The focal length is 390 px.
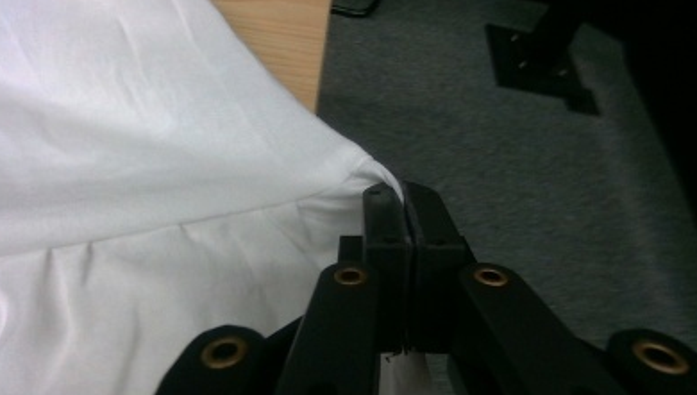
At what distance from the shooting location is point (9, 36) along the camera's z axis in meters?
0.190

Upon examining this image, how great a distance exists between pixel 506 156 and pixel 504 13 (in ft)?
2.252

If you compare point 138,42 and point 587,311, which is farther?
point 587,311

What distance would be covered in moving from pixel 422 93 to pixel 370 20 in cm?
34.0

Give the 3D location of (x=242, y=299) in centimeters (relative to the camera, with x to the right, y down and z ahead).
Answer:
(-3.7, 3.5, 13.5)

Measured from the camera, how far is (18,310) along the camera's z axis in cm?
11.7

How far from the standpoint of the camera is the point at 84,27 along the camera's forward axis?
199mm

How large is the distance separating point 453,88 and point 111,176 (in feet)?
3.562

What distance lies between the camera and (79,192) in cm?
15.7

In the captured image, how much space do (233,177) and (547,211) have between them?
0.940 m

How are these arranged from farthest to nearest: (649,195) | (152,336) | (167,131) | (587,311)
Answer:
(649,195) → (587,311) → (167,131) → (152,336)

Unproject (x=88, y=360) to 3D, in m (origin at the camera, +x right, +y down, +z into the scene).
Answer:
(-0.074, 0.047, 0.112)

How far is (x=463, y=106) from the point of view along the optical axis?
3.579ft

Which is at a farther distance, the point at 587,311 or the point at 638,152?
the point at 638,152

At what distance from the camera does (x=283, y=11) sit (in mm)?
233

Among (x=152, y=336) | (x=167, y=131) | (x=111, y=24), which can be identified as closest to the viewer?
(x=152, y=336)

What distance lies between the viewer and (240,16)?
0.225m

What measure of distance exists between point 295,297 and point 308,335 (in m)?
0.083

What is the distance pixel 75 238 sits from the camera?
142mm

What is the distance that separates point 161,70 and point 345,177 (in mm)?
110

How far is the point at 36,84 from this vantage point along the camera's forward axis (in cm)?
18.0

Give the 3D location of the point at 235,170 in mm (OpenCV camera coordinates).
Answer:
(-49, -12, 169)

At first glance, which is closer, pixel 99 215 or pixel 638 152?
pixel 99 215
